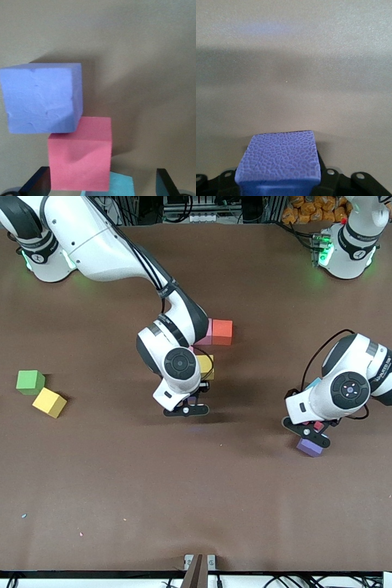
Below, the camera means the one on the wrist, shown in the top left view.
**What move do the gripper fingers need, in their own frame, to reach the pink block located at (80, 154), in centimeters?**
left by 2.2 centimeters, up by 2.0 centimeters and forward by 0.7 centimeters

**What move do the gripper fingers need, in their own frame, to reach the purple block located at (41, 98), in centimeters?**
left by 5.2 centimeters, up by 7.2 centimeters and back by 0.4 centimeters

